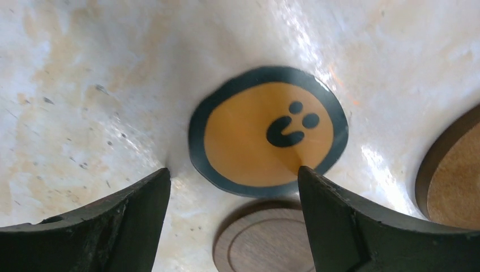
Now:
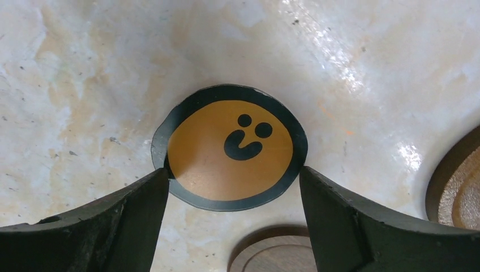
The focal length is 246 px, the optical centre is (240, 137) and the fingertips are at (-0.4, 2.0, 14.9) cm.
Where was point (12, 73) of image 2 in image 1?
out of view
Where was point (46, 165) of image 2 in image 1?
[12, 112]
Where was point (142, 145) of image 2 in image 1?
[134, 98]
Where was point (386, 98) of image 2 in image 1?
[396, 69]
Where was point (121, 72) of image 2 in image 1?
[119, 6]
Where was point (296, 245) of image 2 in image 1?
[289, 219]
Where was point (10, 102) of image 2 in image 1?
out of view
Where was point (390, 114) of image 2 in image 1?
[398, 87]
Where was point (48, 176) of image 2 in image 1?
[14, 126]
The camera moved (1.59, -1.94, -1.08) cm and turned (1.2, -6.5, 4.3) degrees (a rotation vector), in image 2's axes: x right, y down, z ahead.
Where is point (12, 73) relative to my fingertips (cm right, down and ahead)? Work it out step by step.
Same point in image 1: out of view, so can't triangulate
Depth ≈ 13.1 cm
Right of the camera ≈ -12.3 cm
Down from the camera ≈ -3.4 cm
From the fingertips = (right, down, depth) - fingertips = (-12.3, -3.4, 13.1) - (-0.4, 2.0, 14.9) = (-11.9, -5.4, -1.8) cm
Would closing now pinch that exact spot? no
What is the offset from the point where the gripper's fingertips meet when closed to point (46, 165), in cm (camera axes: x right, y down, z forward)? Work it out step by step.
Same point in image 1: (12, 112)
Lens distortion: small
Corrected for the turn = (12, 112) rotated by (-1.2, 6.5, -4.3) degrees = (58, 134)
Parallax in y = 134 - 165 = -31 px
Pixels from centre = 134 - 137 = -3 px
Depth = (focal length × move down - pixels from centre × move ahead) / parallax = (246 × (-1.94) - (-3) × (-1.08)) / (-31) = (-477.24 - 3.24) / (-31) = -480.48 / (-31) = 15.5 cm
Right of the camera ≈ -12.4 cm
Down from the camera ≈ 1.8 cm
From the fingertips = (right, down, depth) - fingertips = (-12.4, 1.8, 15.5) - (-0.4, 2.0, 14.9) = (-12.0, -0.2, 0.6) cm
Would closing now pinch that exact spot? no
